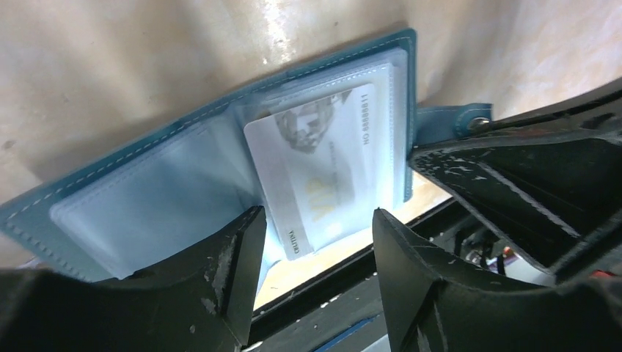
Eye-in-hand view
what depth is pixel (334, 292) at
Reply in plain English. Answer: The distance from the camera to pixel (334, 292) is 24 centimetres.
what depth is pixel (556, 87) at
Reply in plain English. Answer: The distance from the camera to pixel (556, 87) is 22 centimetres.
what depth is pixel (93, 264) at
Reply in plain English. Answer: The distance from the camera to pixel (93, 264) is 13 centimetres.
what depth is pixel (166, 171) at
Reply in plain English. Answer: The distance from the camera to pixel (166, 171) is 12 centimetres.
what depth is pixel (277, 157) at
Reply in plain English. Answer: The distance from the camera to pixel (277, 157) is 13 centimetres.
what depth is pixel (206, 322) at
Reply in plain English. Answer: The distance from the camera to pixel (206, 322) is 7 centimetres.
